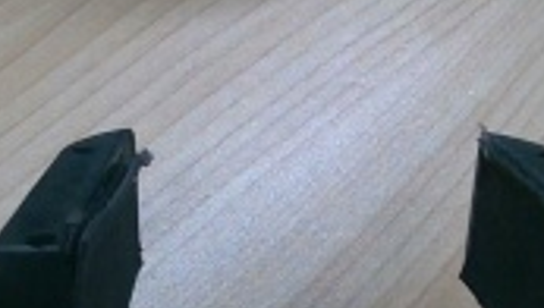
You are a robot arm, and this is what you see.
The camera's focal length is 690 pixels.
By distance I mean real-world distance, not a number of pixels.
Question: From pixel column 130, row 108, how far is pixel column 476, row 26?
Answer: About 9 centimetres.

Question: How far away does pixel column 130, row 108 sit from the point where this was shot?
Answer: About 16 centimetres.

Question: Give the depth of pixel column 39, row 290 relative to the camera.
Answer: About 7 centimetres.

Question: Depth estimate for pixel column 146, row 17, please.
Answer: About 17 centimetres.

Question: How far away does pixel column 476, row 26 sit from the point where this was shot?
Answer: About 17 centimetres.

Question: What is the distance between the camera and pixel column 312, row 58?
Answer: About 17 centimetres.

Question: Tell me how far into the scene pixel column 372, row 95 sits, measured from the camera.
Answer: About 16 centimetres.

